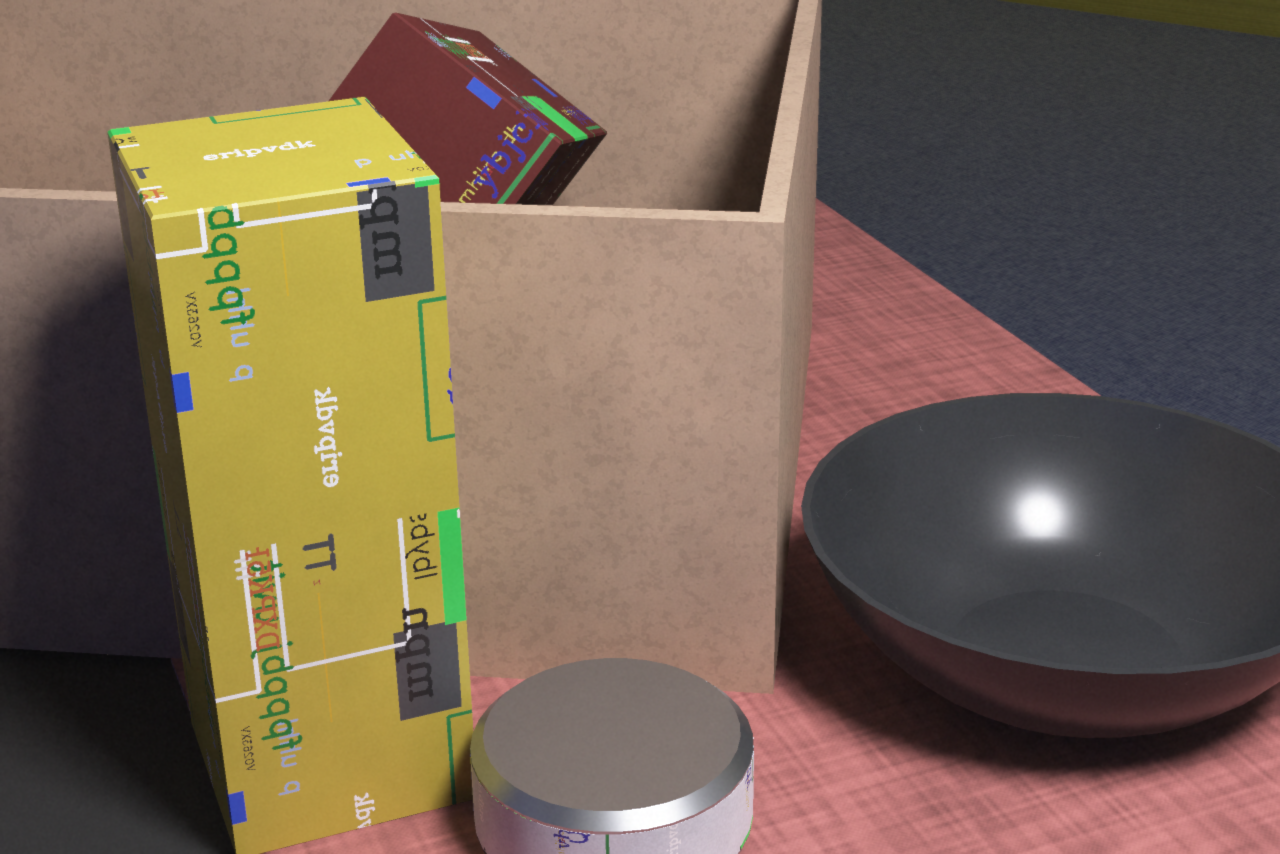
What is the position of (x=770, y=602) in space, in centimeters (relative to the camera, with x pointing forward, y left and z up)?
(64.6, -4.3, -5.8)

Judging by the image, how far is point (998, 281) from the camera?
2624mm

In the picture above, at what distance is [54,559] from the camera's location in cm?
67.3

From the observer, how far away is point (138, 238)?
1.742 feet

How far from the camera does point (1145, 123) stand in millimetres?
3199

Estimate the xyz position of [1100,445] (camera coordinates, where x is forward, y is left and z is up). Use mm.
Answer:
(729, -171, -7)

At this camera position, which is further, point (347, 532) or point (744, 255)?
point (744, 255)

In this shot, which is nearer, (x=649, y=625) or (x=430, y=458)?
(x=430, y=458)

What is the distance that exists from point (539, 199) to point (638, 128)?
0.495 feet

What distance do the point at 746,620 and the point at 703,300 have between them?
0.116m

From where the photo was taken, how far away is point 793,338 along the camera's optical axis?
27.63 inches

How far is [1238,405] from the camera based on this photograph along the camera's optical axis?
7.506 ft

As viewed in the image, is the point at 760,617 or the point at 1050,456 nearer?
the point at 760,617

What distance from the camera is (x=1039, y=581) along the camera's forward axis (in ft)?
2.345

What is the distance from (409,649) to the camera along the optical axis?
0.580 metres

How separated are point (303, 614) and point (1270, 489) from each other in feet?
1.133
